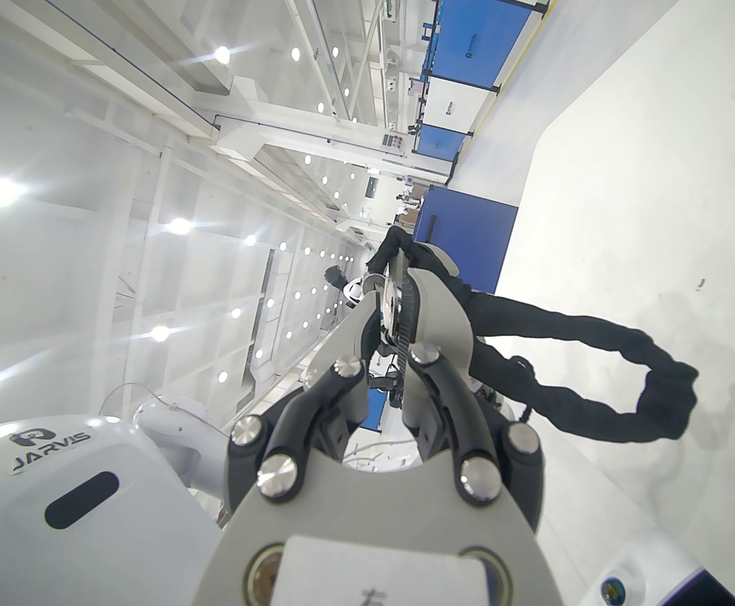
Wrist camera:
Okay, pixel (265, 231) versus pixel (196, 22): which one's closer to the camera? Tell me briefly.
Pixel (196, 22) is nearer.
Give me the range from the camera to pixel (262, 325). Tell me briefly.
545 cm.
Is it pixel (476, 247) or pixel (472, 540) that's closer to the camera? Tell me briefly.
Should be pixel (472, 540).
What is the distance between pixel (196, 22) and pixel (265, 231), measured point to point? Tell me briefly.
About 286 cm.
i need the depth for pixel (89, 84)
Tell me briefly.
214 cm from the camera.
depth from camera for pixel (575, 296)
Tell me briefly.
Roughly 39 cm.
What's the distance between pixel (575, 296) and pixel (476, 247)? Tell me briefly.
Looks like 84 cm.
